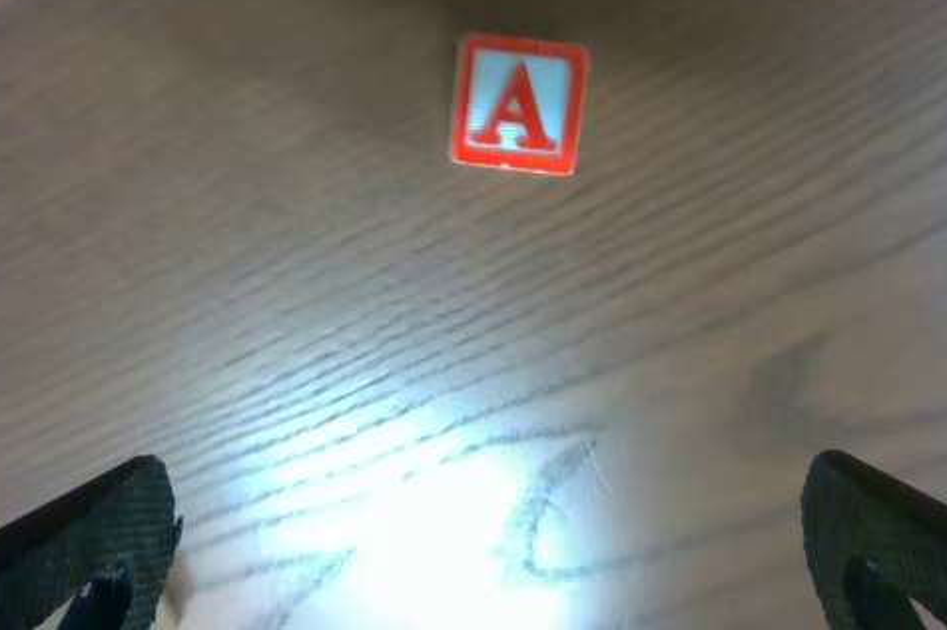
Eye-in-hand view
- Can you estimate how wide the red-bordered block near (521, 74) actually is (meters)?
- I'd say 0.028 m.
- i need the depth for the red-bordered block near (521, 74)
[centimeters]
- The depth is 14.7 cm.
